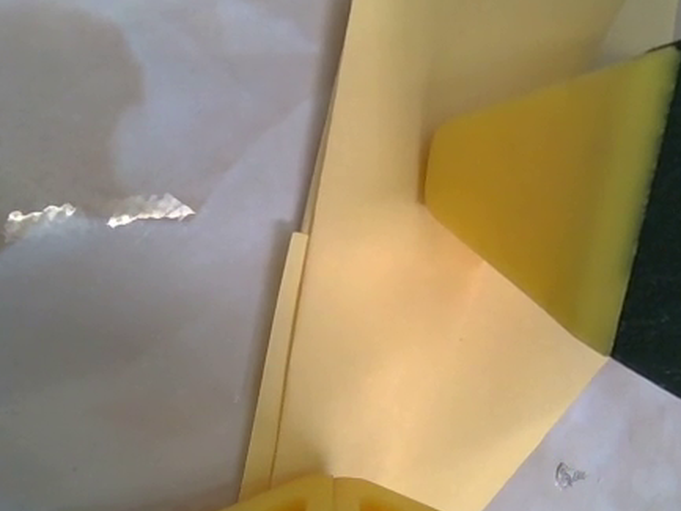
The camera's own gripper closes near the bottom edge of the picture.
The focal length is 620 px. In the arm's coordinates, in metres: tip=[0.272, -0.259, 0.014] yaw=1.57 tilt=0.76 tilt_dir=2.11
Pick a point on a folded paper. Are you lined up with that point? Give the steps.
Folded paper: at (387, 356)
Going straight down, the gripper lands at: (322, 500)
Gap right in the image: about 0.012 m
Gap up in the image: about 0.021 m
Image right, in the arm's axes = (cos(yaw), sin(yaw)) = (cos(1.57), sin(1.57)) = (0.001, 1.000)
Image up, in the arm's axes = (-sin(yaw), cos(yaw)) = (-1.000, 0.001)
Move = gap right * image right + gap up * image up = 0.012 * (0.001, 1.000) + 0.021 * (-1.000, 0.001) = (-0.021, 0.012) m
New position = tip + move = (0.272, -0.259) + (-0.021, 0.012) = (0.251, -0.247) m
Distance to move = sqrt((-0.021)^2 + 0.012^2) = 0.024 m
Lined up (within 0.02 m)? 0.024 >= 0.02, so no
